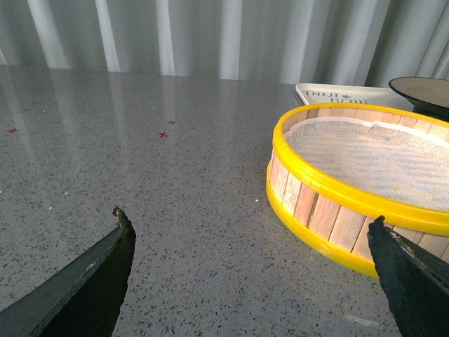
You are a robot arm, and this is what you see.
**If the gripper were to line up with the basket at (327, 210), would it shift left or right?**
Should be right.

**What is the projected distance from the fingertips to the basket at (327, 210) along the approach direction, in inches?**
Approx. 3.7in.

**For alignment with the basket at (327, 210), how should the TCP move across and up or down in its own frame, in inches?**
Move the gripper 2.8in right and 2.6in down.

